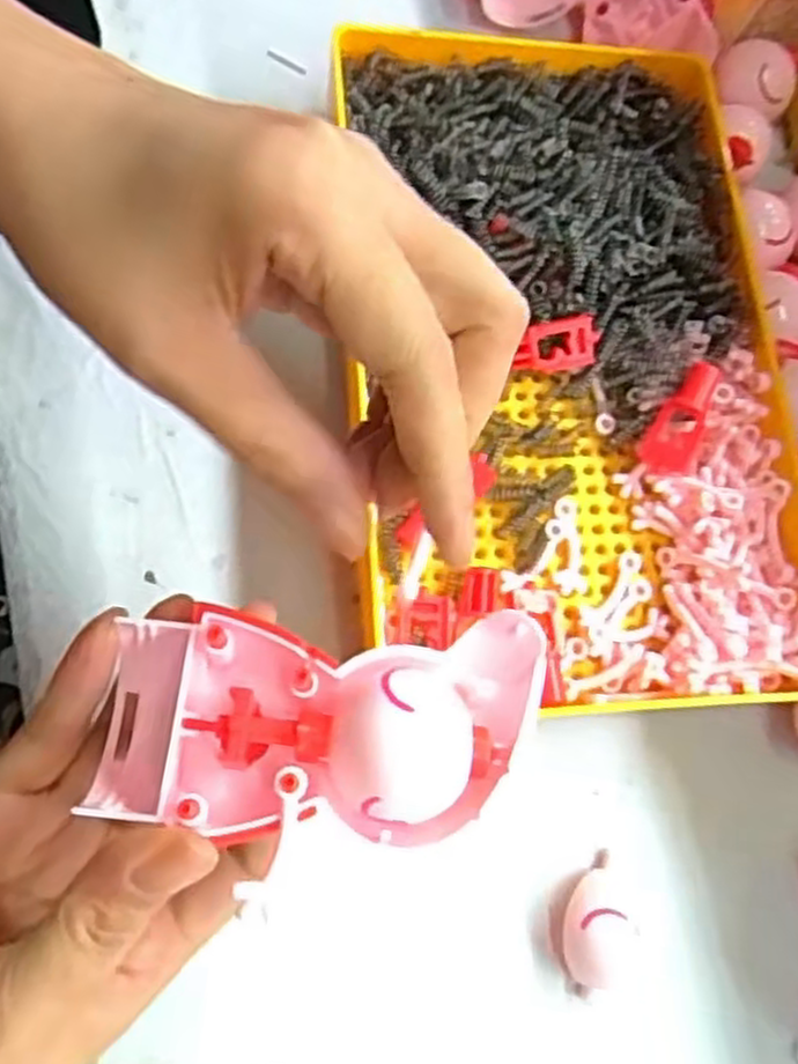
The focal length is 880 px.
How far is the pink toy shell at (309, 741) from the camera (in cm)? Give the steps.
Endpoints: (109, 699), (539, 705)
Actual span ≈ 10.2 cm
Span in pixels = √((539 − 109)² + (705 − 699)²) = 430 px
Depth = focal length × actual span ÷ span in pixels = 880 × 10.2 ÷ 430 = 20.9 cm
